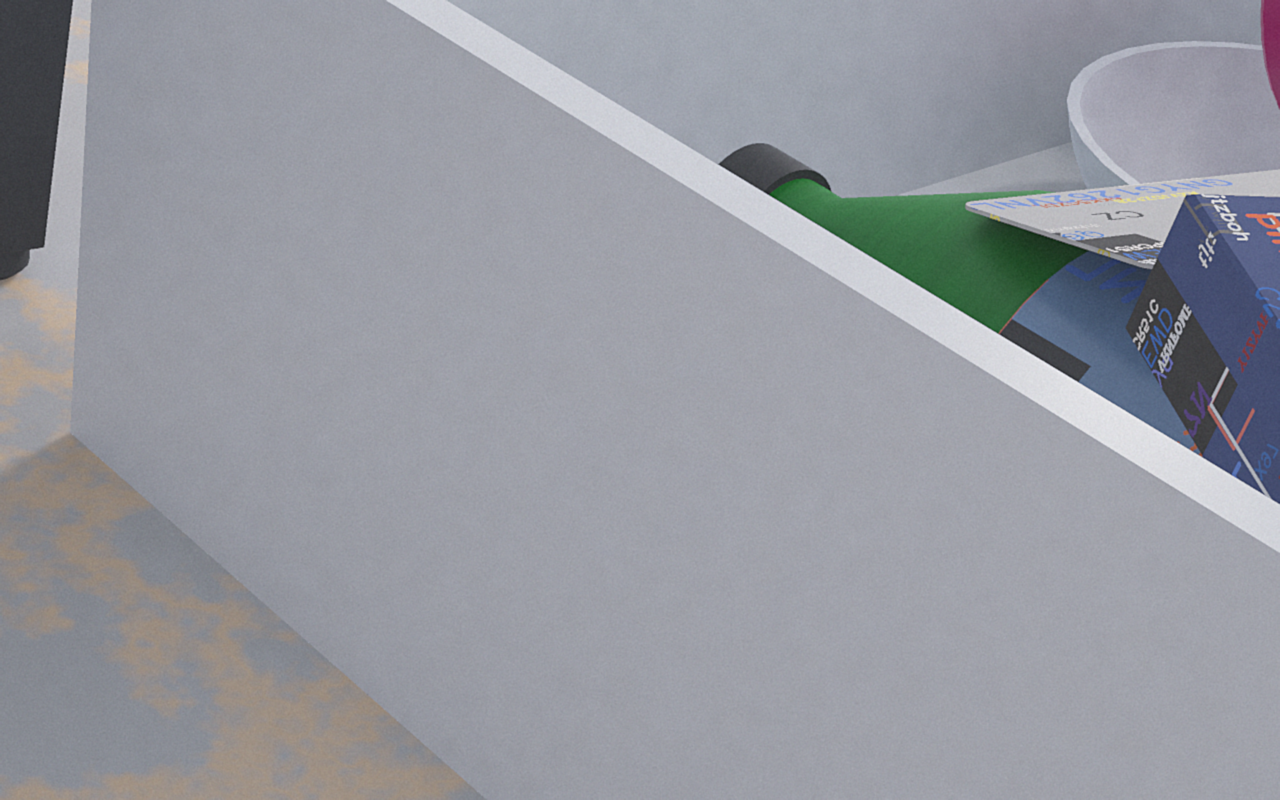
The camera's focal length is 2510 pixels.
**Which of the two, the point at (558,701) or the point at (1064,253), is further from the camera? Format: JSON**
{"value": "point at (1064,253)"}

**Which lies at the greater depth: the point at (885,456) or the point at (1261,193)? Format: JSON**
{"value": "point at (1261,193)"}

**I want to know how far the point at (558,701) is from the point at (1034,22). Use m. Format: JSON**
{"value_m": 0.296}

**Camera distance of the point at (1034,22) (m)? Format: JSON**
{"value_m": 0.621}

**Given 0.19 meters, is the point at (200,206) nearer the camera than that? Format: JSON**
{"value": false}

